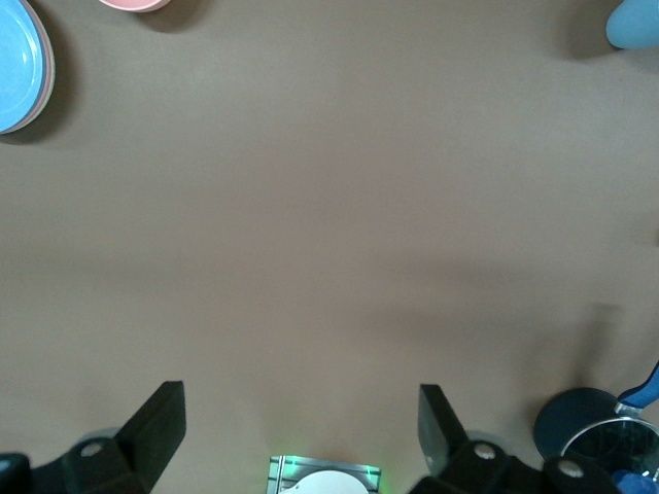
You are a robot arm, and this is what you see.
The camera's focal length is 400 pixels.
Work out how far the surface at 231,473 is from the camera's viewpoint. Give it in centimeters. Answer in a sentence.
From the lens, the surface at 231,473 is about 69.8 centimeters away.
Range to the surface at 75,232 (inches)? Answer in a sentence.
The distance between the lens and the surface at 75,232 is 23.2 inches.
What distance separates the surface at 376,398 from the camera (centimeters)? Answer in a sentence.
The z-distance from the camera to the surface at 376,398 is 65.7 centimeters.
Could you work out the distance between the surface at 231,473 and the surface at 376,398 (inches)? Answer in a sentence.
The surface at 376,398 lies at a distance from the surface at 231,473 of about 11.6 inches.
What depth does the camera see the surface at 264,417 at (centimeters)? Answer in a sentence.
The camera sees the surface at 264,417 at a depth of 66.8 centimeters.
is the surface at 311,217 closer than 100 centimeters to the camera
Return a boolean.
true
